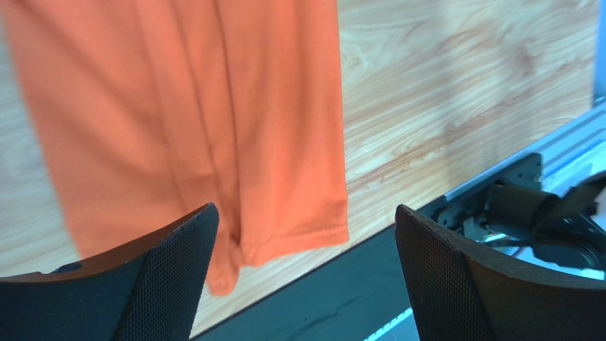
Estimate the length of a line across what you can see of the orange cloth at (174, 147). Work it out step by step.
Real size ≈ 21.5 cm
Edges: (42, 147), (343, 147)
Apparent size = 343 - 42 = 301 px
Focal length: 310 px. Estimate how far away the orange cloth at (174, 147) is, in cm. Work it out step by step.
Depth = focal length · real size / apparent size = 310 · 21.5 / 301 = 22.1 cm
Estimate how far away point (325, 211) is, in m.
0.285
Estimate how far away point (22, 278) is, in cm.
6.3
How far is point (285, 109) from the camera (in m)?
0.248
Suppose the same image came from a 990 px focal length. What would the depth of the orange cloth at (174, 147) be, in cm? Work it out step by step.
Depth = focal length · real size / apparent size = 990 · 21.5 / 301 = 70.7 cm
